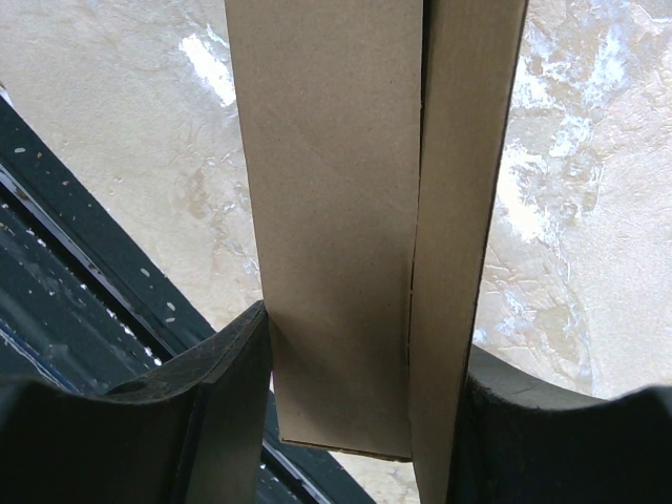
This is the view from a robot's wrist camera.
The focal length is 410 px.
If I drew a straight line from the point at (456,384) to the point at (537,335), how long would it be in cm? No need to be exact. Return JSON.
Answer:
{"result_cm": 18}
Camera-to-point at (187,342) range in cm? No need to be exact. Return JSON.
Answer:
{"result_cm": 25}
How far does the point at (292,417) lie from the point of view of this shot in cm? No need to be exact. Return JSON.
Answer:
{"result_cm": 14}
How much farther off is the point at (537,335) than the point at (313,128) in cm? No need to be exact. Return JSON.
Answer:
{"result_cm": 13}
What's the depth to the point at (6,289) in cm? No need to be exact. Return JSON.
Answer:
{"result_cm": 23}
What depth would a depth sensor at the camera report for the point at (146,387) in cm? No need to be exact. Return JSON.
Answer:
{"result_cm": 7}
